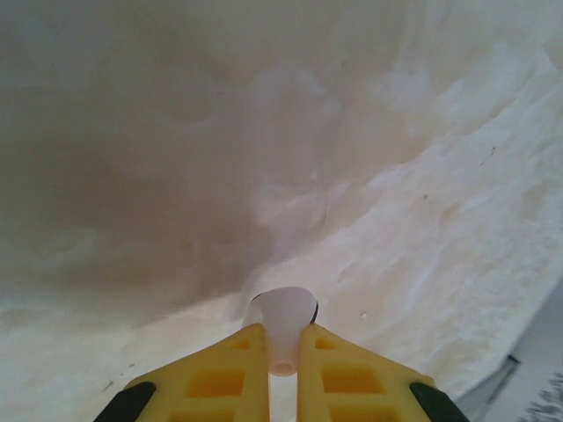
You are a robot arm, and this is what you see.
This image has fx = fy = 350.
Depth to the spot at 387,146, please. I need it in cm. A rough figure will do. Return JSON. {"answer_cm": 11}
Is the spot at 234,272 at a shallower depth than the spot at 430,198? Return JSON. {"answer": true}
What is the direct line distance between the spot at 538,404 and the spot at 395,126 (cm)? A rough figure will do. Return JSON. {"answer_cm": 52}
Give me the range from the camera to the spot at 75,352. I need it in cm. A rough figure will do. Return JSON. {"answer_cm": 8}
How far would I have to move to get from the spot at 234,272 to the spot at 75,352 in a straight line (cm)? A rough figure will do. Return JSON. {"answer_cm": 4}
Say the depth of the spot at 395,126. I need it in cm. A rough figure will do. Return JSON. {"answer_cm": 10}
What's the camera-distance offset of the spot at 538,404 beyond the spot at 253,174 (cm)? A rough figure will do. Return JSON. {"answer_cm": 35}
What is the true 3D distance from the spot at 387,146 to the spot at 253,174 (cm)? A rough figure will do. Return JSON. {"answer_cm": 5}
